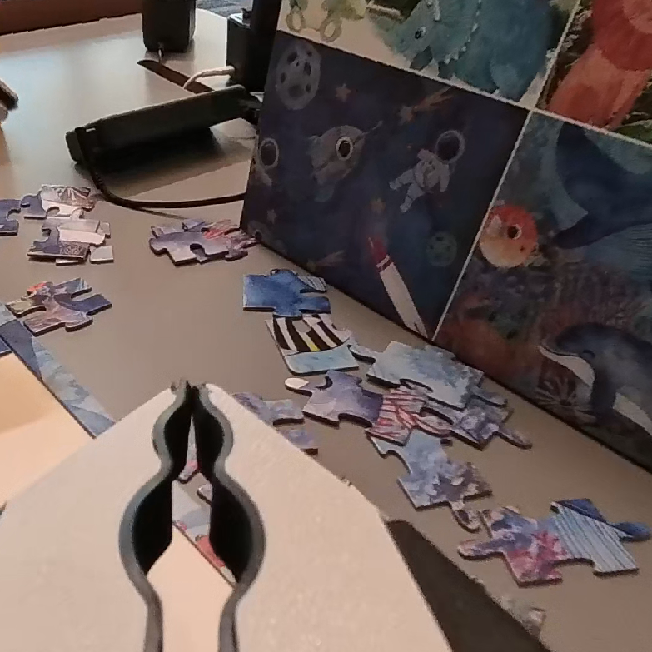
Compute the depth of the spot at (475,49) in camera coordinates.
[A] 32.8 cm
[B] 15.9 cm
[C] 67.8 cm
A

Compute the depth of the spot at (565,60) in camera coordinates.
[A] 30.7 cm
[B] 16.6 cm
A

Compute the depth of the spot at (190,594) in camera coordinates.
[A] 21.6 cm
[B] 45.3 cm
A

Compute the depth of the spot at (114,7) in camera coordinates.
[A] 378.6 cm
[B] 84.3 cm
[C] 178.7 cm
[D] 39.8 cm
B

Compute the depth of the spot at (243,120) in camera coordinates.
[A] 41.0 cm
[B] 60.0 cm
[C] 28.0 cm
B

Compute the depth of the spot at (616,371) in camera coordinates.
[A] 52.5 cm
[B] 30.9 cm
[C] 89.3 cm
B

